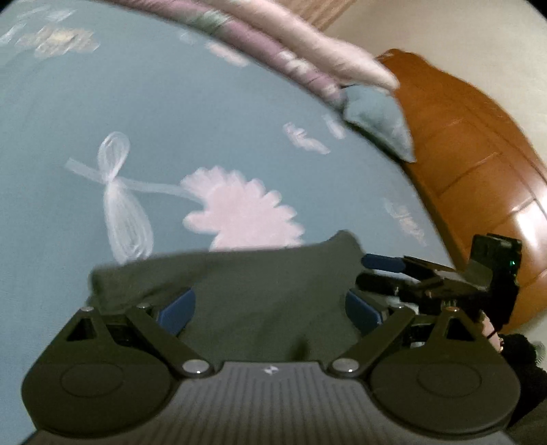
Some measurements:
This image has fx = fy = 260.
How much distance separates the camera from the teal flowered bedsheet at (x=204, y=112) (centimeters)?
32.6
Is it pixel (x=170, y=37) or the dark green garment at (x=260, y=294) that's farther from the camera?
pixel (x=170, y=37)
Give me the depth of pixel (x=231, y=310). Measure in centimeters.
16.0
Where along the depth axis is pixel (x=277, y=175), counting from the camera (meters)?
0.341
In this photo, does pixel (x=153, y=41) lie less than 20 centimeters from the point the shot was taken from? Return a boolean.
false
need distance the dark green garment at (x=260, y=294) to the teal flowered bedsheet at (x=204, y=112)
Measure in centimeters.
27.2
